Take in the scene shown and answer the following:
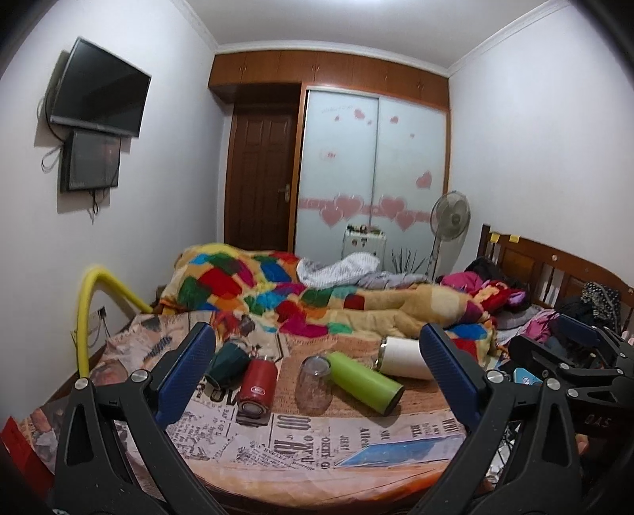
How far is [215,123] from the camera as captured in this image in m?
2.351

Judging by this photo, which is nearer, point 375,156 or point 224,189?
point 375,156

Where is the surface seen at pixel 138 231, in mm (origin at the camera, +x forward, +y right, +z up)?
(1334, -1227, 165)

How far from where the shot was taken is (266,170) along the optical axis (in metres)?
2.781

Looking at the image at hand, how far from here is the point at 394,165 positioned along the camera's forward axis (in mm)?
2178

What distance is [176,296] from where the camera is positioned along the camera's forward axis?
2.780 feet

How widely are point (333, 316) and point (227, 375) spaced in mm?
535

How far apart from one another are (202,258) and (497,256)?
1.790 metres

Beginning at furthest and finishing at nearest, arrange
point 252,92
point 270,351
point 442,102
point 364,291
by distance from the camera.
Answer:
point 252,92 > point 442,102 > point 364,291 > point 270,351

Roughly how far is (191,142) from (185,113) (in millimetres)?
317

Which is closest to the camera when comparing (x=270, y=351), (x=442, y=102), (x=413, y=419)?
(x=413, y=419)

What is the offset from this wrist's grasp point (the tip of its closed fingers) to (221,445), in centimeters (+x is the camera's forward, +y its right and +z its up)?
(15.1, -15.5, -27.1)

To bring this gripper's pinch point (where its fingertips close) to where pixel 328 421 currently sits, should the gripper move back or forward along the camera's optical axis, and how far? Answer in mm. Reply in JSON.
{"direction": "forward", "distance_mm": 227}

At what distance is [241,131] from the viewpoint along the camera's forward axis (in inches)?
104.39

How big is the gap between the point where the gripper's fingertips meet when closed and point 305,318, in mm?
754

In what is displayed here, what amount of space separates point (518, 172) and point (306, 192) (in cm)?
183.9

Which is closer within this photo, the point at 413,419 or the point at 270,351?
the point at 413,419

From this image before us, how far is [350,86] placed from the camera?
194.4 cm

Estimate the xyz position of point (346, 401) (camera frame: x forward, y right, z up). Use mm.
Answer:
(406, 55, -280)

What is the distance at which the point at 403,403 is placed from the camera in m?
0.393

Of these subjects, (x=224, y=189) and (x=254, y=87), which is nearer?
(x=254, y=87)

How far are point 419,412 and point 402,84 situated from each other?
2.650m

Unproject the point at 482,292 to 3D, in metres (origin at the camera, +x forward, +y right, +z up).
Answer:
(1.045, 0.855, -0.194)

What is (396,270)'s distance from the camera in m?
2.383

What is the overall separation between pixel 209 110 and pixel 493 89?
2740 mm

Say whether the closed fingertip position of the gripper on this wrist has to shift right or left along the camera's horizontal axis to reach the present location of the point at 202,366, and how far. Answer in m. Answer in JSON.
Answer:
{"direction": "left", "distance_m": 0.051}

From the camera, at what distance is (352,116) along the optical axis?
2066mm
